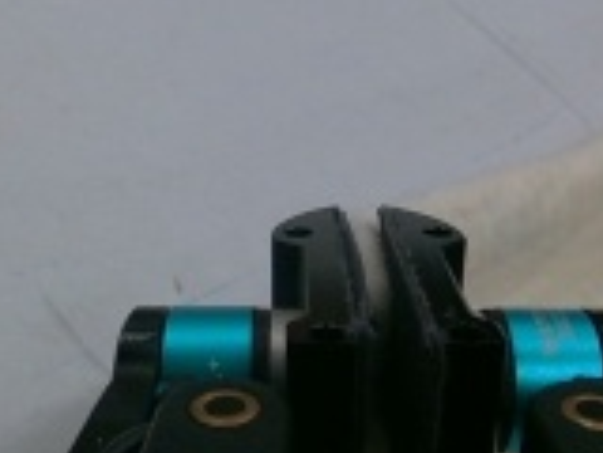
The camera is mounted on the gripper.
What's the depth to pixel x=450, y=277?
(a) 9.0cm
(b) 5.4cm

a

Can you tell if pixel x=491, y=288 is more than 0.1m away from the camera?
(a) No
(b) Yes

b

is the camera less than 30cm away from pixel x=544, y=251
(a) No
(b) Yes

b

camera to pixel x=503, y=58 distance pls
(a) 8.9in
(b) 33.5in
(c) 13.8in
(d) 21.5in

a

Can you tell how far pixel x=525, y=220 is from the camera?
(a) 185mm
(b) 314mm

a

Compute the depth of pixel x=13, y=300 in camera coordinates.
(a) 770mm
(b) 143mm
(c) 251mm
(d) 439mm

b

